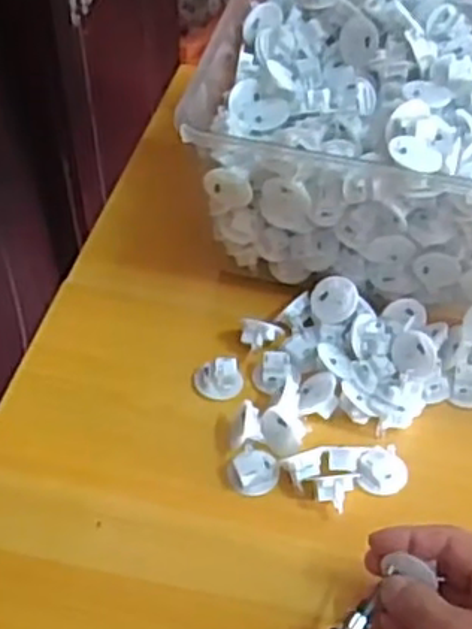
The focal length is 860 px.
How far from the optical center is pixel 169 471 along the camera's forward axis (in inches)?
21.51

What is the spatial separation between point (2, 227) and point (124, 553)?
0.446 m

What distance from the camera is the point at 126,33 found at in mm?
995

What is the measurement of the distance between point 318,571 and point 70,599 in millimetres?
146

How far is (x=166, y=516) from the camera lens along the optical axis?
0.524 metres

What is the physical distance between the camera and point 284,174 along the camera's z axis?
1.813 ft

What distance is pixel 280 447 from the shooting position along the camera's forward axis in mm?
545

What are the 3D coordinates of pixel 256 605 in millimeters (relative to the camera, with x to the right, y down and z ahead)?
(12, 170, 484)

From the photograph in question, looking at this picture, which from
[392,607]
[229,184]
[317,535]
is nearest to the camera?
[392,607]

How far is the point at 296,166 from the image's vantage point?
55.0cm

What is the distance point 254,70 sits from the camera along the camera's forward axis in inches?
24.68

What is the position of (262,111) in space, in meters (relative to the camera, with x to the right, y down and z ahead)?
(0.019, -0.137, 0.610)

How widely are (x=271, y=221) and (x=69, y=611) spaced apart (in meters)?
0.289

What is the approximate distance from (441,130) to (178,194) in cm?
22.1

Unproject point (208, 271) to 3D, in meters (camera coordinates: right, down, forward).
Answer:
(-0.020, -0.030, 0.649)

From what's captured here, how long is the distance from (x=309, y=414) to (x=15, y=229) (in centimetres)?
44.1

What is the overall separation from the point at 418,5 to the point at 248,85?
134 mm

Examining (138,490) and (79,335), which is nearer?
(138,490)

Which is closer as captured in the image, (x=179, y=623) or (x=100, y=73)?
(x=179, y=623)

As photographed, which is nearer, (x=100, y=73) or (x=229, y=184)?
(x=229, y=184)

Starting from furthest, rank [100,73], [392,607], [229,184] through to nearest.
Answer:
[100,73], [229,184], [392,607]

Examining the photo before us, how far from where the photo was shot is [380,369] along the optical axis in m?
0.581

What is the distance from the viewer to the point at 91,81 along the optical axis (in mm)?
915
